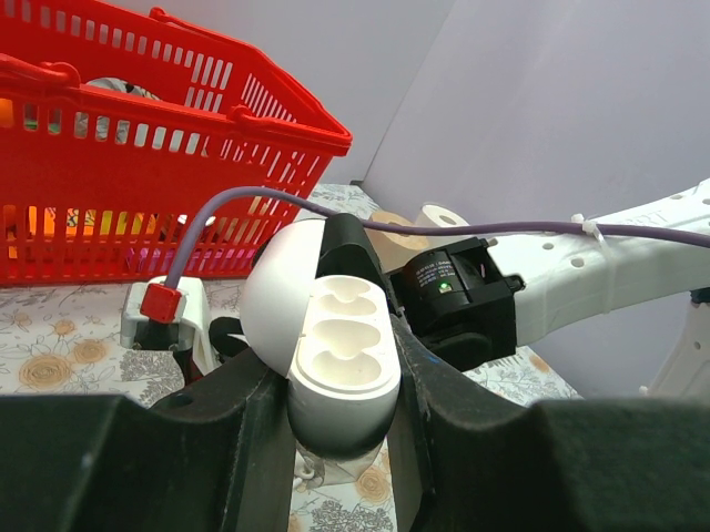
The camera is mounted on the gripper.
What's the distance to pixel [140, 192] from the camera position? Use centimetres. Format: JSON Answer: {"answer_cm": 42.5}
What's the distance to pixel [277, 208] from the camera position? Use centimetres. Format: JSON Answer: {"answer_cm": 53.6}
What's the distance to pixel [320, 22] from the camera position? Use centimetres. Format: JSON Answer: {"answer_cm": 76.2}
